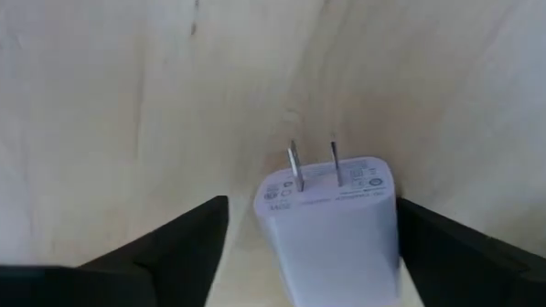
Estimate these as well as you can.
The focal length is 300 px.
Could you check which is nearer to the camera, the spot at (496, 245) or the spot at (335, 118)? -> Checking the spot at (496, 245) against the spot at (335, 118), the one with less depth is the spot at (496, 245).
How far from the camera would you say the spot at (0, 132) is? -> In this image, the depth of the spot at (0, 132) is roughly 12.3 centimeters.
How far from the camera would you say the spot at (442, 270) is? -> Looking through the camera, the spot at (442, 270) is about 7.6 centimeters away.
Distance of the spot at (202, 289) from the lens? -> The spot at (202, 289) lies at roughly 8.4 centimeters from the camera.
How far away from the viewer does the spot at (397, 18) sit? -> Along the camera's viewing axis, the spot at (397, 18) is 8.2 centimeters out.
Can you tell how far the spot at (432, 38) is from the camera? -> The range from the camera to the spot at (432, 38) is 8.3 centimeters.
